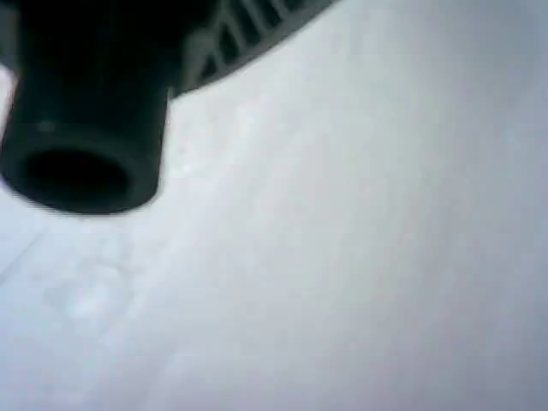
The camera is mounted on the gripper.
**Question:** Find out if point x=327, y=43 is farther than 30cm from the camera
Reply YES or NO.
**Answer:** NO

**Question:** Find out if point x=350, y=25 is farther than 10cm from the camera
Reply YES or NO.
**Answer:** YES

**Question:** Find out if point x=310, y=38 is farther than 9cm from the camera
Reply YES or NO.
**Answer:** YES

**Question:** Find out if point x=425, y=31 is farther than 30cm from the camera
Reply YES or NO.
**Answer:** NO

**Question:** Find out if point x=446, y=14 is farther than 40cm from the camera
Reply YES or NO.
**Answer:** NO

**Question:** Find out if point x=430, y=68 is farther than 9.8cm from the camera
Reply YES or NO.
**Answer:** YES

